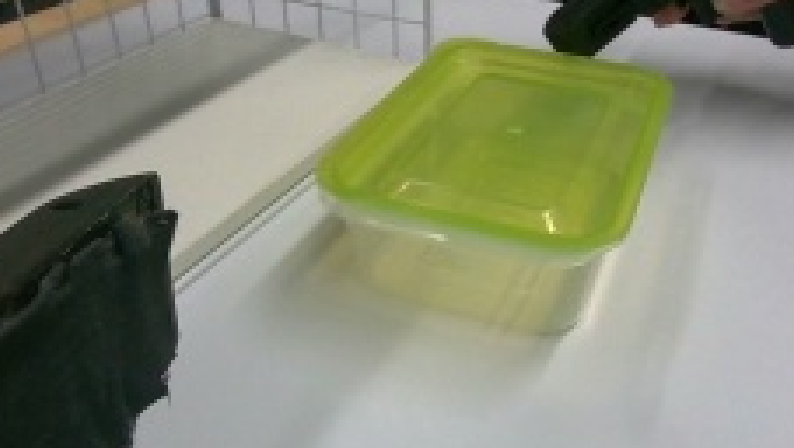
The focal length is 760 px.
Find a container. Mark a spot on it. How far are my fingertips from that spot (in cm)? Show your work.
Where the fingertips would meet: pixel (530, 232), depth: about 11.4 cm
Container: pixel (505, 138), depth: about 33.9 cm
Forward = object depth - fingertip depth = 33.9 - 11.4 = 22.5 cm
Right of the fingertips: about 0.8 cm
Down from the fingertips: about -2.7 cm
Straight-line distance = sqrt(forward^2 + right^2 + down^2) = sqrt(22.5^2 + 0.8^2 + (-2.7)^2) = 22.7 cm
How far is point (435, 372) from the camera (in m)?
0.254
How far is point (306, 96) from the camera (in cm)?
39.5
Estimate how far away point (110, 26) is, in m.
0.479
